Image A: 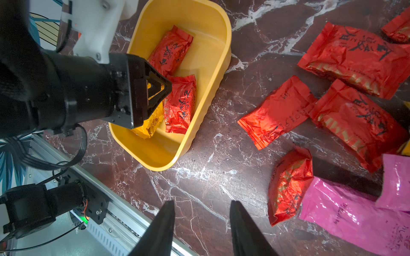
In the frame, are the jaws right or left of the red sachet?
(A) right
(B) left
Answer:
B
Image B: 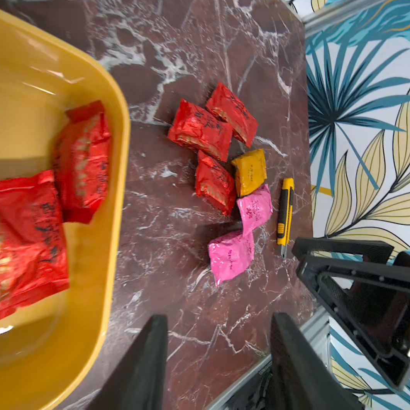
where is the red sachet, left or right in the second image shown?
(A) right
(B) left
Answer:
B
